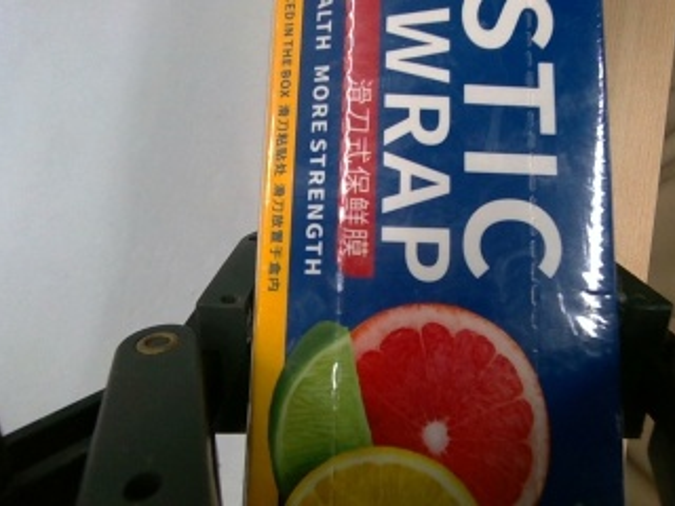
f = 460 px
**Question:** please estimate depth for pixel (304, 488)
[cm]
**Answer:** 6.8

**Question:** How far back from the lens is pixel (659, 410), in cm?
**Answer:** 7.0

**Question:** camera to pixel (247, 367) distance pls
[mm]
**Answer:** 78

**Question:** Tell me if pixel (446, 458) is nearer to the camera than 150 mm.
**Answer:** yes

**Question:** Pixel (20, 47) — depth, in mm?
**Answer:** 193

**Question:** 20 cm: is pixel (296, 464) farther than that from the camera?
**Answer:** no

